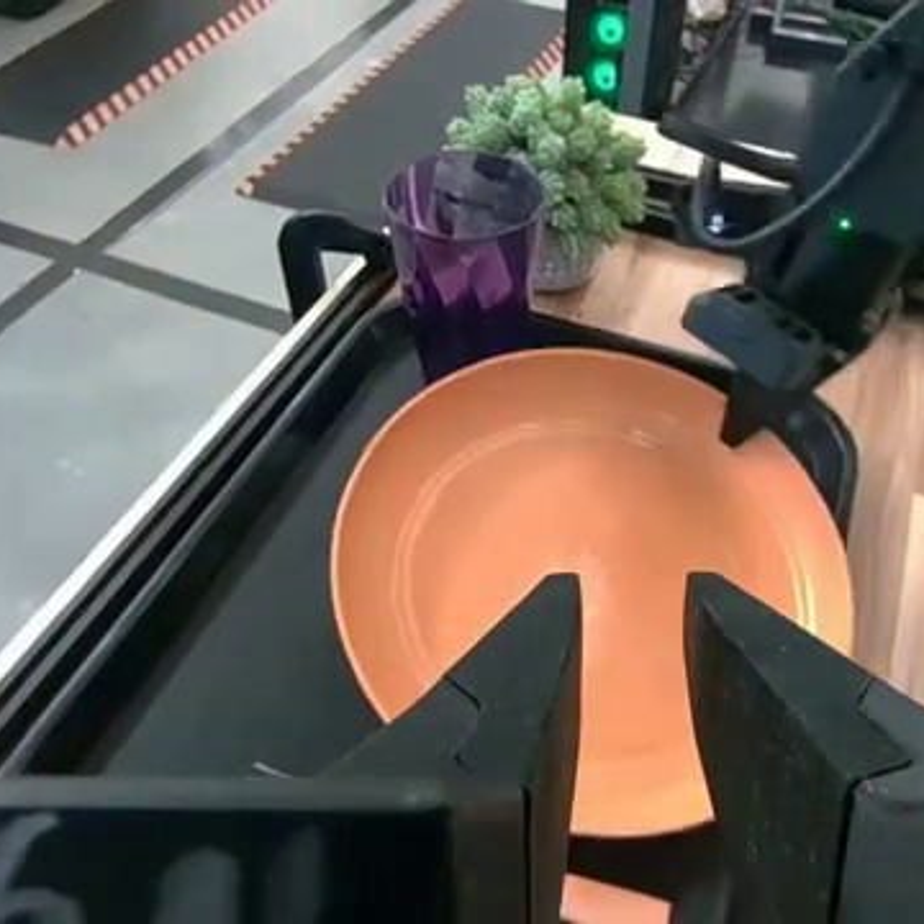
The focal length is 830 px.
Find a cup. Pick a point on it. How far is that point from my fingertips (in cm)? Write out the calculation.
Where the fingertips would meet: pixel (642, 615), depth ≈ 11.0 cm
Cup: pixel (465, 196), depth ≈ 50.3 cm
Forward = object depth − fingertip depth = 50.3 − 11.0 = 39.3 cm
Right of the fingertips ≈ -7.0 cm
Down from the fingertips ≈ -18.5 cm
Straight-line distance = √(forward² + right² + down²) = √(39.3² + (-7.0)² + (-18.5)²) = 44.0 cm
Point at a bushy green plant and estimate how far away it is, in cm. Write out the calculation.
Position in the image: (535, 119)
Opposite edges: (487, 88), (636, 223)
Apparent span = √((636 − 487)² + (223 − 88)²) = 201 px
Actual span ≈ 14.1 cm
Depth = focal length × actual span ÷ apparent span = 830 × 14.1 ÷ 201 = 58.2 cm
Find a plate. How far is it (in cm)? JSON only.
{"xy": [550, 470], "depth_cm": 50.5}
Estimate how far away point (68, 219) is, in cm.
207.9
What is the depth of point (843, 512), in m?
0.511
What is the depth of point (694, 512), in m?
0.488
